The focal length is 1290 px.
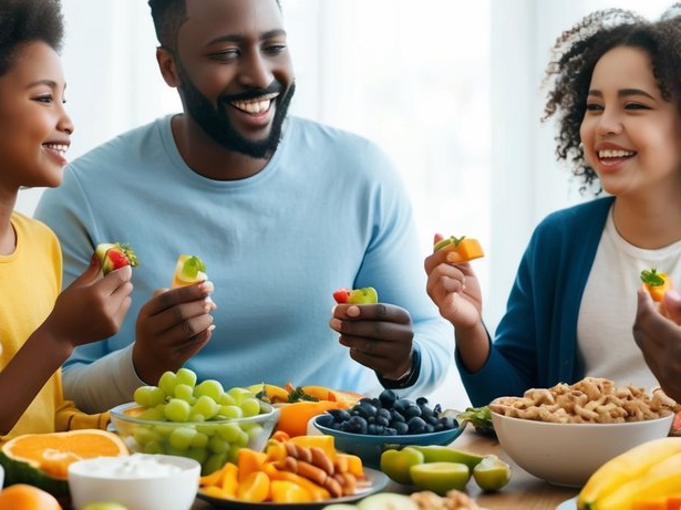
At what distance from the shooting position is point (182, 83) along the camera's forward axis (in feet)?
8.80

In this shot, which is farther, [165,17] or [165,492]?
[165,17]

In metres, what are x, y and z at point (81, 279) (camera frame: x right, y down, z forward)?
(-0.41, 0.04, 2.02)

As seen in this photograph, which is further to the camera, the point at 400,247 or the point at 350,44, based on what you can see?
the point at 350,44

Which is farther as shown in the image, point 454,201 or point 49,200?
point 454,201

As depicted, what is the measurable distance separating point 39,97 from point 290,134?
66 centimetres

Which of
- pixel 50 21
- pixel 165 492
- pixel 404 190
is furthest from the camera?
pixel 404 190

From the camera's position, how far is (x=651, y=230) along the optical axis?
2456 mm

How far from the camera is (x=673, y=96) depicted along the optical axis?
248 centimetres

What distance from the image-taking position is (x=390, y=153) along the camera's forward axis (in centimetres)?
413

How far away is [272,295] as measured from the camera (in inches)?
103

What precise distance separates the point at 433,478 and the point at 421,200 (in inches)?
103

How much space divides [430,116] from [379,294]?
4.93 ft

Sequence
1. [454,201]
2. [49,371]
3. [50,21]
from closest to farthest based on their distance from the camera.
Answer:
[49,371]
[50,21]
[454,201]

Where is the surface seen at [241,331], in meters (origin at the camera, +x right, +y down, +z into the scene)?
(-0.20, 0.15, 2.60)

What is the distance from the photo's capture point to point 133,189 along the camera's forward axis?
263 cm

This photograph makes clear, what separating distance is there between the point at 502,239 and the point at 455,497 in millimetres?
2759

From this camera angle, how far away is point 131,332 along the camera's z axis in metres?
2.54

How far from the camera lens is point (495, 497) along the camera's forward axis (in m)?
1.56

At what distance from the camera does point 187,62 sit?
8.72ft

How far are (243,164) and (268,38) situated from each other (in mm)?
264

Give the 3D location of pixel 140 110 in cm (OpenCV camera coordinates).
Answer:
(-68, -49, 439)

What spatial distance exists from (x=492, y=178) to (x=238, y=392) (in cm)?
242
